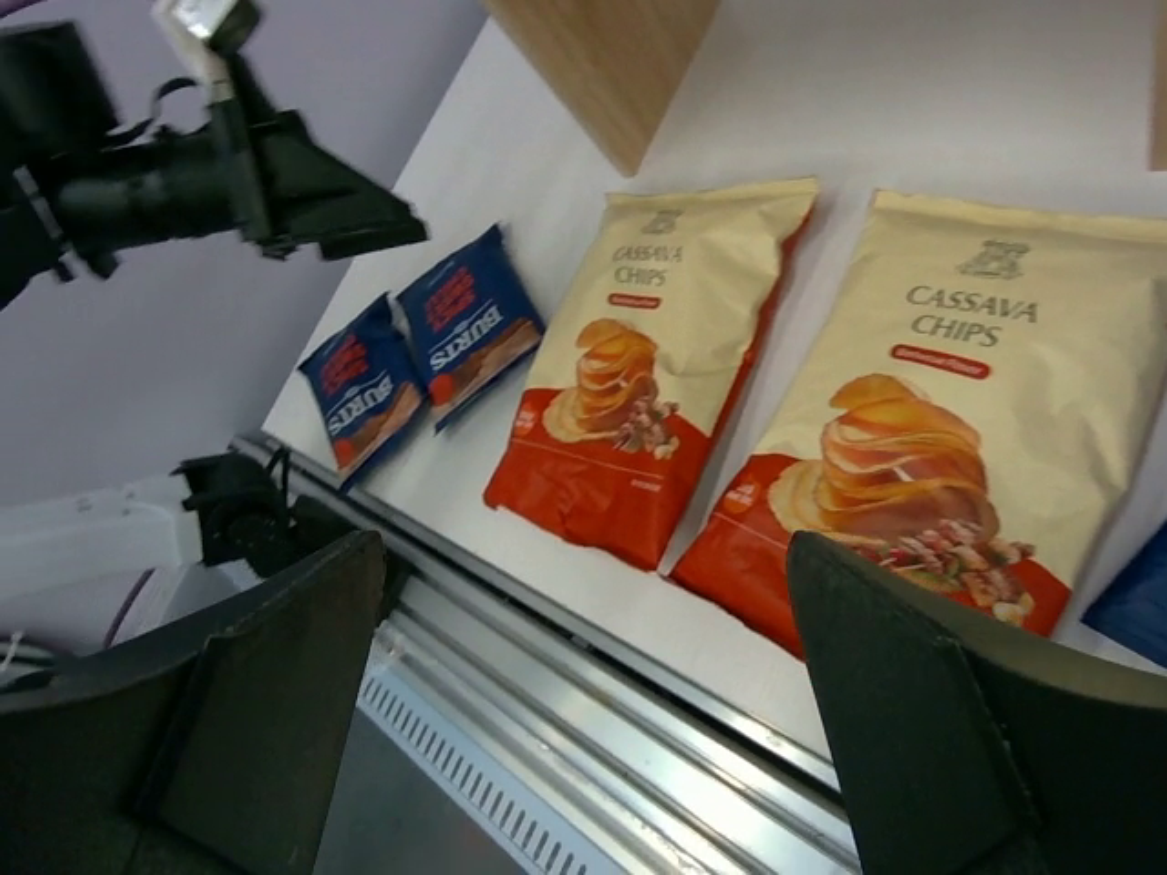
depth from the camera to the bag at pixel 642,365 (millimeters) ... 486
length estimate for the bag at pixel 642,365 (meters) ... 0.270
